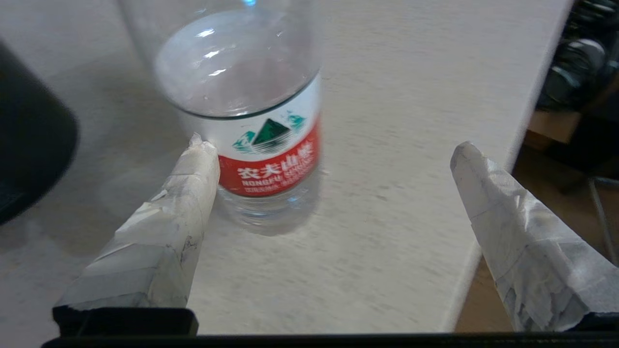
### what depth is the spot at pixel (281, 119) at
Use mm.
Roughly 110 millimeters from the viewpoint.

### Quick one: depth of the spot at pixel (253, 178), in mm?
134 millimeters, roughly.

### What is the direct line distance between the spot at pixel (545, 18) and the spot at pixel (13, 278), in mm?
Roughly 505 millimeters in a straight line.

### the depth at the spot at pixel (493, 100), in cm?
The spot at pixel (493, 100) sits about 26.3 centimeters away.

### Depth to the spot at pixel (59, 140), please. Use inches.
I'd say 8.6 inches.

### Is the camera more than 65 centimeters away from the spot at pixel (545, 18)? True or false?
false

